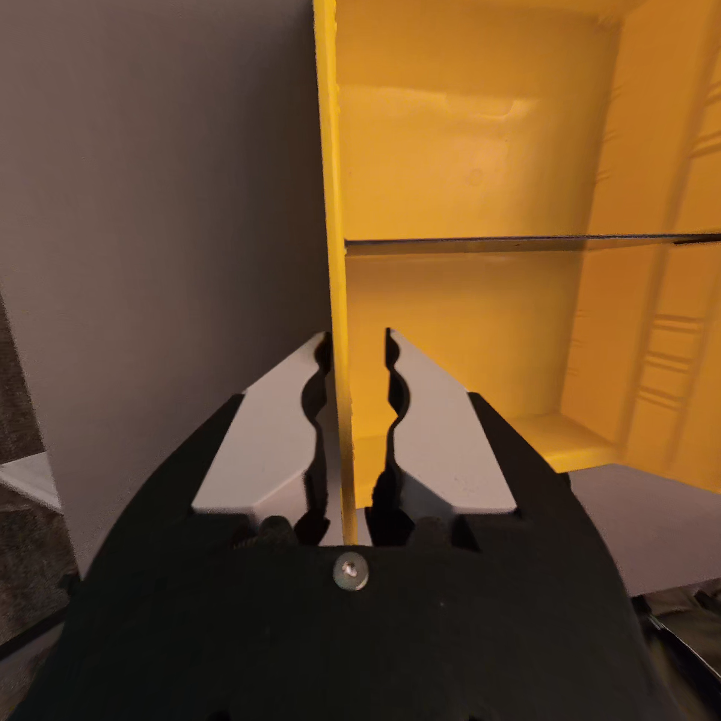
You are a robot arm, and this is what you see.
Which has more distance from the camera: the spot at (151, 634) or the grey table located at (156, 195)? My answer is the grey table located at (156, 195).
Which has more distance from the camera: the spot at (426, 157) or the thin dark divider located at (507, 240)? My answer is the spot at (426, 157).
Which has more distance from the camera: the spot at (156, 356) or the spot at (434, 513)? My answer is the spot at (156, 356).
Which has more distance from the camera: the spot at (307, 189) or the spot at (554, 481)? My answer is the spot at (307, 189).
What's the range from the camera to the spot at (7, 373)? 0.790 m.
